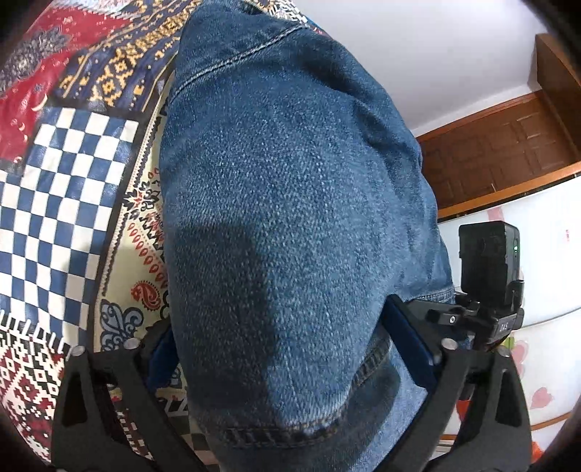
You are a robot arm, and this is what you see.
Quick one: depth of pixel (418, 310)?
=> 12.5 centimetres
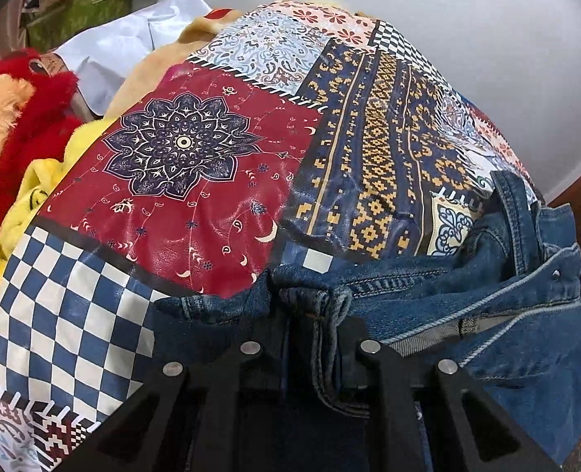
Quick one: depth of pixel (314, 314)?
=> 9.5 centimetres
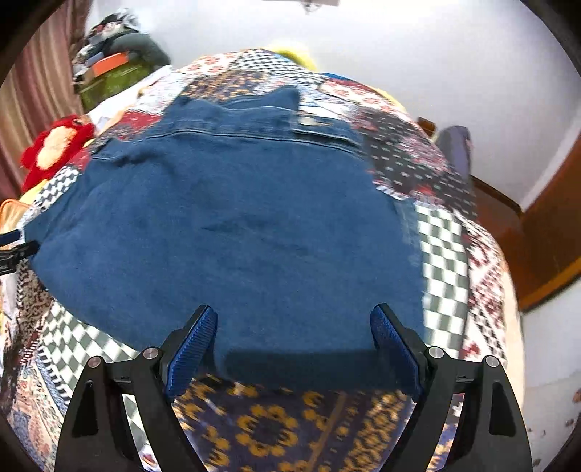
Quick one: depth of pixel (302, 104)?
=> 28.3 centimetres
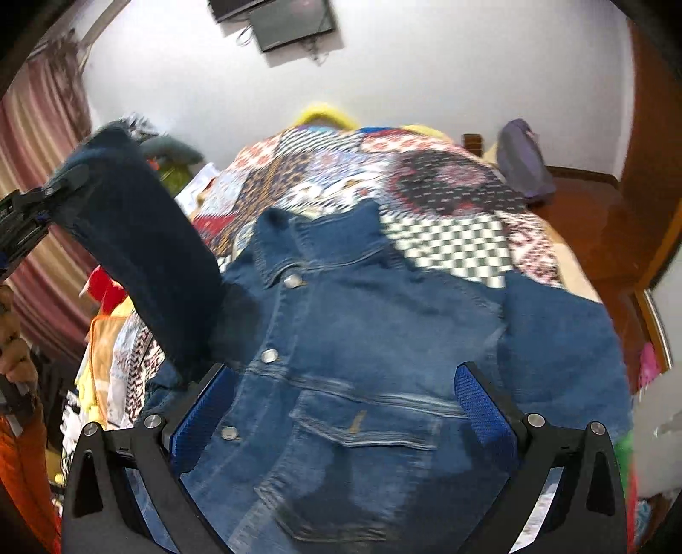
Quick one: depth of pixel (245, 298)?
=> 34.6 centimetres
